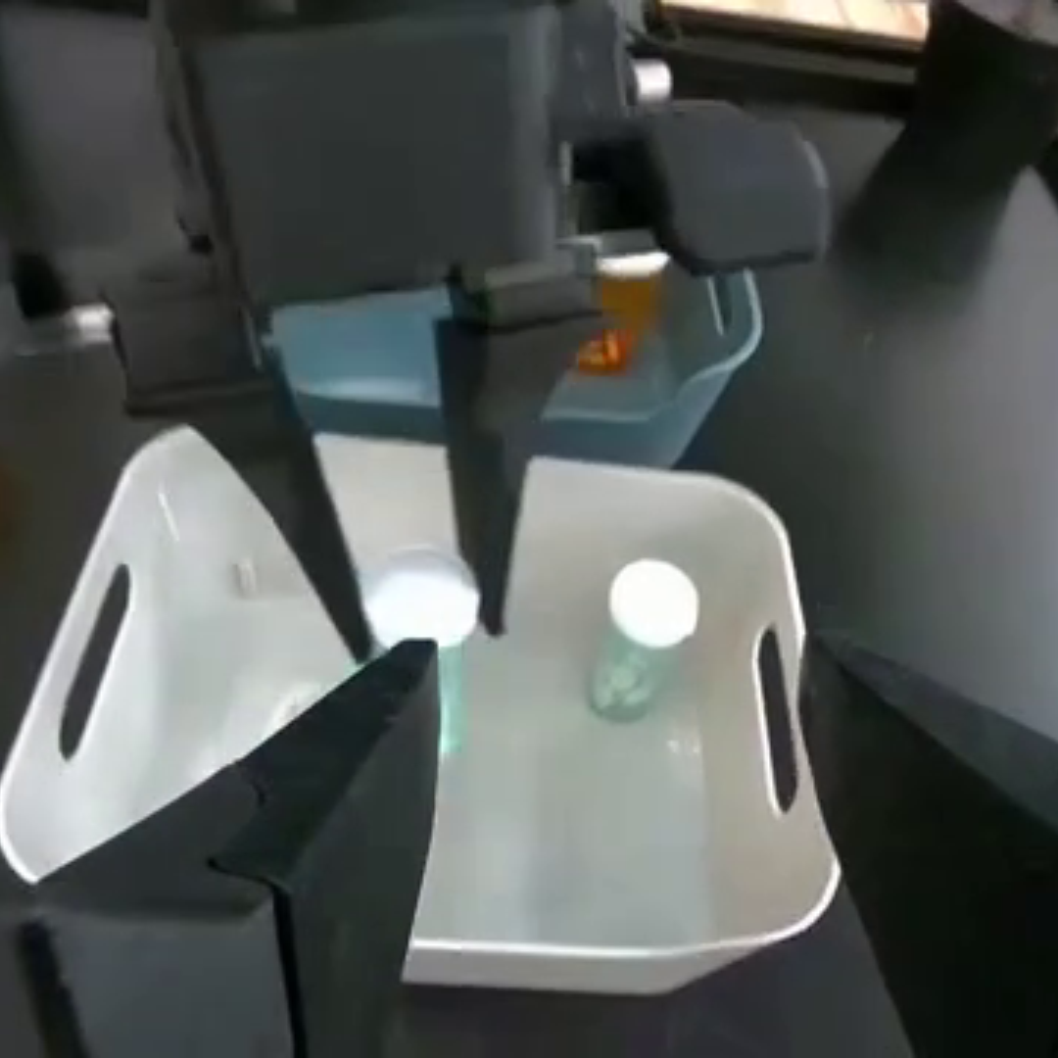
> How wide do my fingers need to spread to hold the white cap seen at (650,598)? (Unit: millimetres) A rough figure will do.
26mm, roughly.
